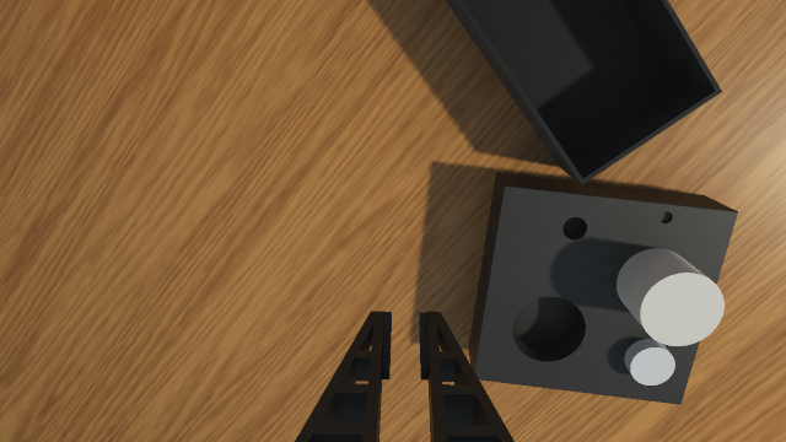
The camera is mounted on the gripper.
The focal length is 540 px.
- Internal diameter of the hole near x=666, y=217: 0.9cm
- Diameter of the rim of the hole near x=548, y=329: 5.4cm
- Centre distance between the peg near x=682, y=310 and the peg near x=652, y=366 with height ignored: 6.2cm
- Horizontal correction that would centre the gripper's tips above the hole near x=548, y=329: 15.6cm
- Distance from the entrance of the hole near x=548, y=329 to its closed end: 2.9cm
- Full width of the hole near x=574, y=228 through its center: 1.7cm
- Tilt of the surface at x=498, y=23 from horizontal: 0 deg
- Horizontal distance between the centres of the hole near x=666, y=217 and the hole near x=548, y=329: 11.6cm
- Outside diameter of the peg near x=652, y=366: 3.2cm
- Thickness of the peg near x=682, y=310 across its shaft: 5.2cm
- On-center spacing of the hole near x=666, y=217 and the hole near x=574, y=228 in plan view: 6.2cm
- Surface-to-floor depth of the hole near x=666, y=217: 0.4cm
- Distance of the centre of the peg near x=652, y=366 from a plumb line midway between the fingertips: 22.4cm
